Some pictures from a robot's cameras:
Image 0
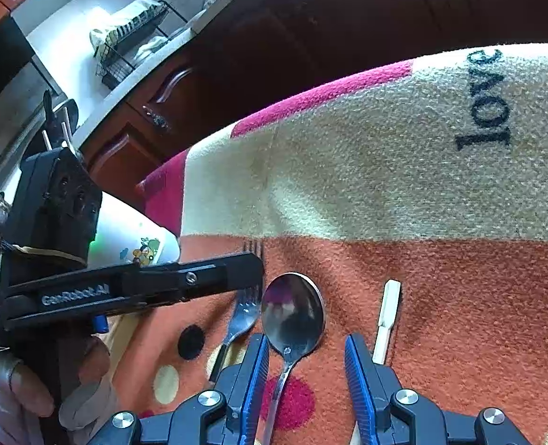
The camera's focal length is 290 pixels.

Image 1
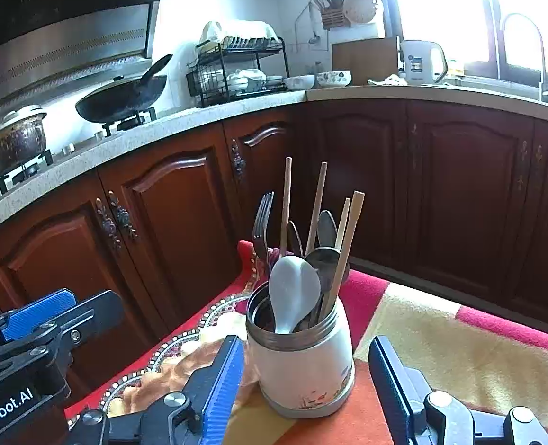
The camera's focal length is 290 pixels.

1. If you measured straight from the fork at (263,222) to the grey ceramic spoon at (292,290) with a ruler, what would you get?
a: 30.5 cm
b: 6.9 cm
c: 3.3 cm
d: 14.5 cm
b: 6.9 cm
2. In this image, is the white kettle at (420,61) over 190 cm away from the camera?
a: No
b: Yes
a: No
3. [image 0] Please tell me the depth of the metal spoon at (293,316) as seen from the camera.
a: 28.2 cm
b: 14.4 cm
b: 14.4 cm
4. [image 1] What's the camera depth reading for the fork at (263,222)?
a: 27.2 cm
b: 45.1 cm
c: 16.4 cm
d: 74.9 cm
a: 27.2 cm
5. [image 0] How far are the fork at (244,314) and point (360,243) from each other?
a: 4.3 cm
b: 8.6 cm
b: 8.6 cm
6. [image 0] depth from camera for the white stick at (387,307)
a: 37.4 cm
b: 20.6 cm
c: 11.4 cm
c: 11.4 cm
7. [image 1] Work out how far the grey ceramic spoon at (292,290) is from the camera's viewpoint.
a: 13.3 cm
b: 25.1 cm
b: 25.1 cm
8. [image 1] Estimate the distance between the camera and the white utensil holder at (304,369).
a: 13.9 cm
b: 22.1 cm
b: 22.1 cm
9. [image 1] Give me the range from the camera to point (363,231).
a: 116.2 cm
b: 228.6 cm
a: 116.2 cm
